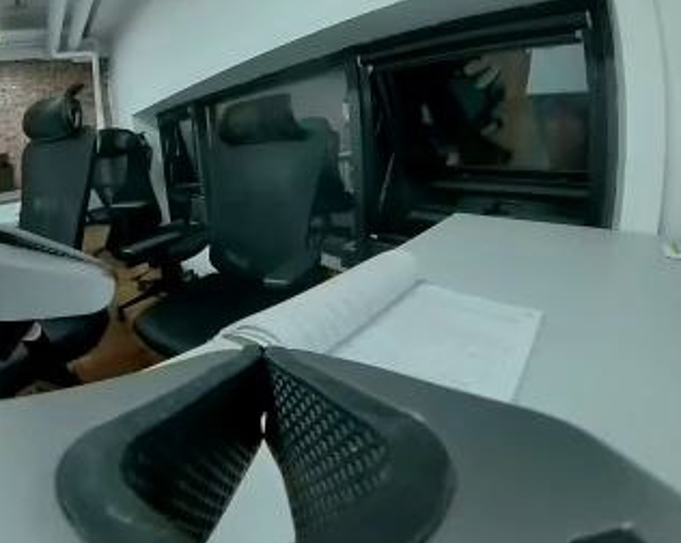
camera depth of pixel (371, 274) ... 0.457 m
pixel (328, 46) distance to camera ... 1.139 m
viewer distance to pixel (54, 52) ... 2.055 m
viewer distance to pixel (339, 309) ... 0.385 m
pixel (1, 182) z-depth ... 2.135 m
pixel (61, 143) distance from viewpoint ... 0.680 m
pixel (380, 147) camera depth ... 1.386 m
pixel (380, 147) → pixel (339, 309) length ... 1.172 m
